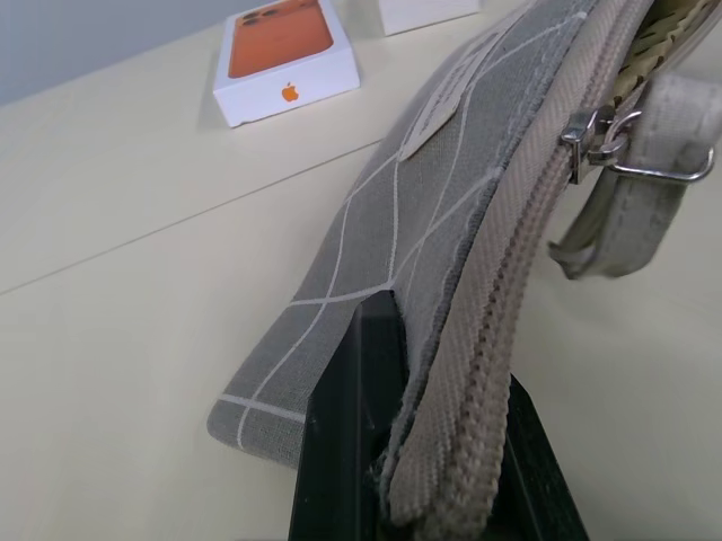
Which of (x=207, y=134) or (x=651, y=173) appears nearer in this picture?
(x=651, y=173)

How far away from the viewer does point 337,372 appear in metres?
0.070

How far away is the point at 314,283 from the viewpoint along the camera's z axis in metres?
0.162

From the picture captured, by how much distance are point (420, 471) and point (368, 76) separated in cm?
30.9

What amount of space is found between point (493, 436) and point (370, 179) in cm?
12.5

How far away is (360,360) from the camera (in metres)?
0.068

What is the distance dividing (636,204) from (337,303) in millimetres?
83

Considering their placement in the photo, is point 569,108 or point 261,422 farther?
point 261,422

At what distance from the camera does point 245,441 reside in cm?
12.5

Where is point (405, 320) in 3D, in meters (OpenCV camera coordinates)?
(0.007, 0.008, 0.075)

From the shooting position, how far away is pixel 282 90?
302mm

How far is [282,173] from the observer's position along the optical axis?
0.258 meters

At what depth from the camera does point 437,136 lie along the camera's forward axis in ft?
0.411

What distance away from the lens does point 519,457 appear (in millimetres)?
59

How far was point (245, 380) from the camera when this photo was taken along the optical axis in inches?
5.58

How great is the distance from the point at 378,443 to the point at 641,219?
0.194ft

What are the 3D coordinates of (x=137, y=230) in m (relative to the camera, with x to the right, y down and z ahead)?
(-0.128, -0.023, 0.255)

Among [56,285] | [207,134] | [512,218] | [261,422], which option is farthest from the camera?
[207,134]

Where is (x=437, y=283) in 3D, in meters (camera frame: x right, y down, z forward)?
(0.012, 0.002, 0.069)

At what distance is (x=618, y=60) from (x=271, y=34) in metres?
0.320

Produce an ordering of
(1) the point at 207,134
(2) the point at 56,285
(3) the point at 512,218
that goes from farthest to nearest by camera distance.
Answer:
(1) the point at 207,134, (2) the point at 56,285, (3) the point at 512,218

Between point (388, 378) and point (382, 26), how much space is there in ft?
1.227

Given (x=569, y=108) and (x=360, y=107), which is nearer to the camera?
(x=569, y=108)
